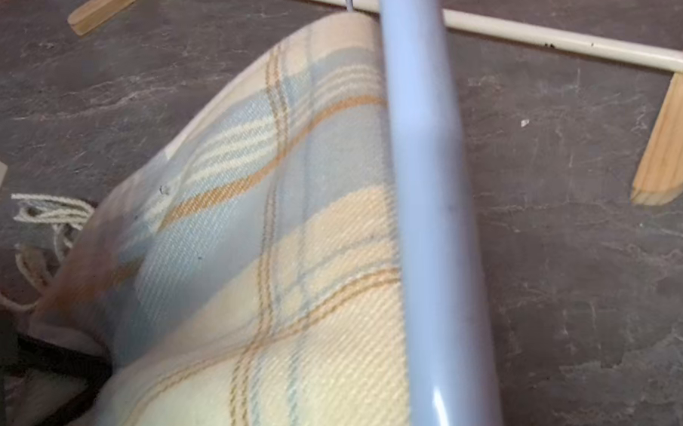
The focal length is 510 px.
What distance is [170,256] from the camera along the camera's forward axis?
248 millimetres

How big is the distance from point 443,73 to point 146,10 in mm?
617

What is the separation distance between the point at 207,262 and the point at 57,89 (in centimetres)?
39.3

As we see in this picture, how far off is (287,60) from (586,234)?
0.603 ft

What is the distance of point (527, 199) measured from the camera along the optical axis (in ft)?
0.99

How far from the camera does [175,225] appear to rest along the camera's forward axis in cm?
25.0

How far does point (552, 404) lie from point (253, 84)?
194 millimetres

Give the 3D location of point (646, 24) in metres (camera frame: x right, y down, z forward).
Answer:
(0.248, -0.145, 0.370)

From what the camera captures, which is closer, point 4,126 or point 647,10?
point 647,10

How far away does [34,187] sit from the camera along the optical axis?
1.504ft

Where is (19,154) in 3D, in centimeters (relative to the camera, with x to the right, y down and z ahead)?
(-24.9, -4.4, 49.4)

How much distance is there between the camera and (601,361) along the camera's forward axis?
228 millimetres

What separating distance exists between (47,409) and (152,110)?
271 millimetres

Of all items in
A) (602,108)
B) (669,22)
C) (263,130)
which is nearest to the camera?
(263,130)

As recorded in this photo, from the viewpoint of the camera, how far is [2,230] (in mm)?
433

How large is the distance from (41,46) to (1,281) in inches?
12.17

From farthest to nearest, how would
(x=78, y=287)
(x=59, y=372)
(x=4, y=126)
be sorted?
(x=4, y=126), (x=78, y=287), (x=59, y=372)

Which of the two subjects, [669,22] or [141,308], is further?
[669,22]

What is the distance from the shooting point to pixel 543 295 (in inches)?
10.22

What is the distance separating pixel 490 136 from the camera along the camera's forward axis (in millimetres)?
347

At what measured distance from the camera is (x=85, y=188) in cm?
43.7

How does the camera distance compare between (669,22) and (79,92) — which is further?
(79,92)

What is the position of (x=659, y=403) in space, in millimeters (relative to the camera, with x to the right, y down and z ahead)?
(146, 83, 207)
